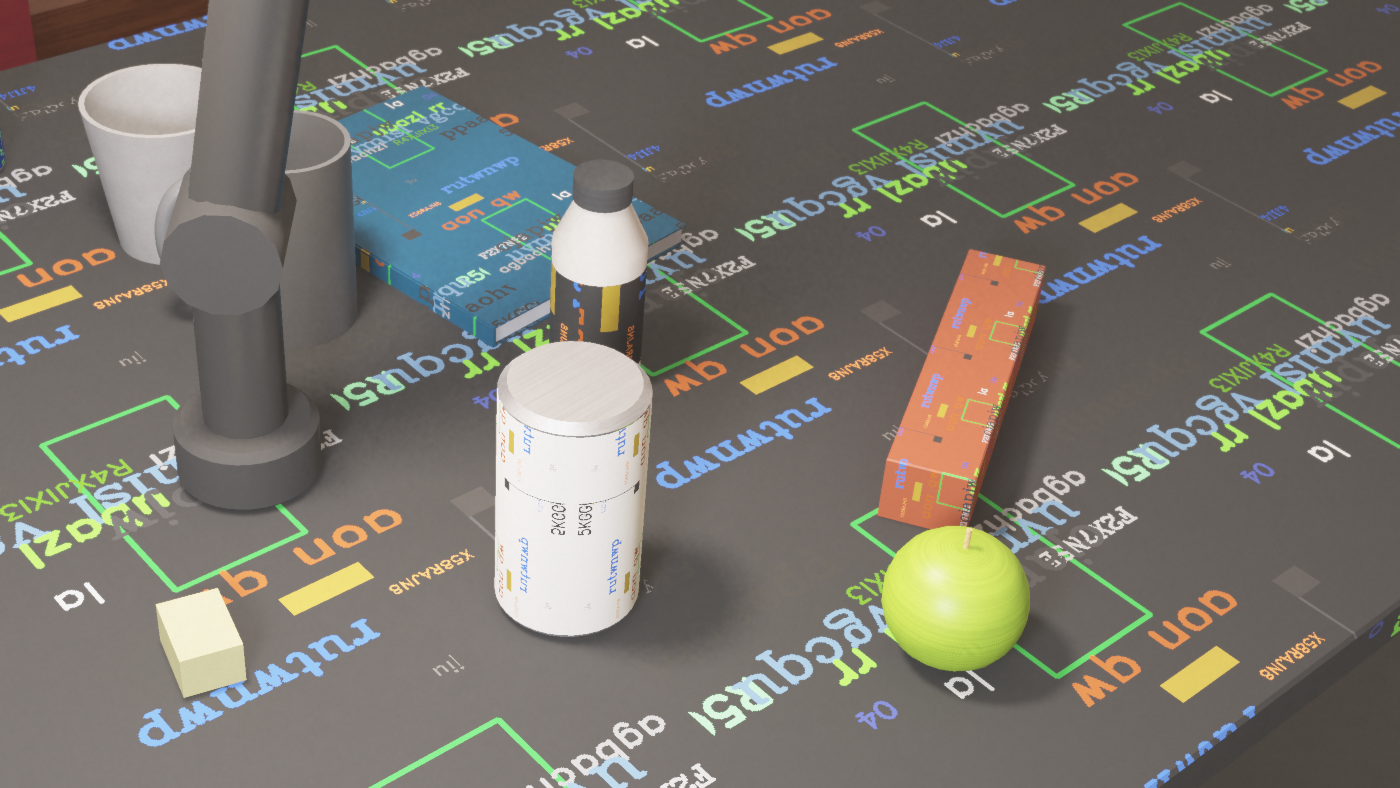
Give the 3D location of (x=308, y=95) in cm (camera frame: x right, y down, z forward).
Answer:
(-25.3, -19.3, 125.5)

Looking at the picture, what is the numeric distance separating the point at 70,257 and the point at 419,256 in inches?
7.68

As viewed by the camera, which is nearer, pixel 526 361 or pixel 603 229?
pixel 526 361

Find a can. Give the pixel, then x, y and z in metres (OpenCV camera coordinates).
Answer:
[570,487], at (-0.054, 0.039, 0.815)

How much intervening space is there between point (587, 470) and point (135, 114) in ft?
1.433

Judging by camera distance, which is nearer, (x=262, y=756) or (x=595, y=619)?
(x=262, y=756)

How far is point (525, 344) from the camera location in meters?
1.051

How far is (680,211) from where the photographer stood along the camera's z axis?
3.849 feet

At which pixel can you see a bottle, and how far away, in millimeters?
(600,262), 961 millimeters

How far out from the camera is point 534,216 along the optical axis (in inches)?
44.57

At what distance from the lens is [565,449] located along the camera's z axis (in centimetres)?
80.3

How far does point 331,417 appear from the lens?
987 millimetres

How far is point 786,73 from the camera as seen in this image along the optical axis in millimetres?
1329

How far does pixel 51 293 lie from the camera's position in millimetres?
1057

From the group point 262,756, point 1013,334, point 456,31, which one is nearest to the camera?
point 262,756

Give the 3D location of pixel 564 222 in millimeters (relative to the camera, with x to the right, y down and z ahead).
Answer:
(-68, -86, 970)

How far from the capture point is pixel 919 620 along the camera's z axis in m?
0.841

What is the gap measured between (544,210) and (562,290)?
0.170m

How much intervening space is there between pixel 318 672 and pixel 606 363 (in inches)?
7.25
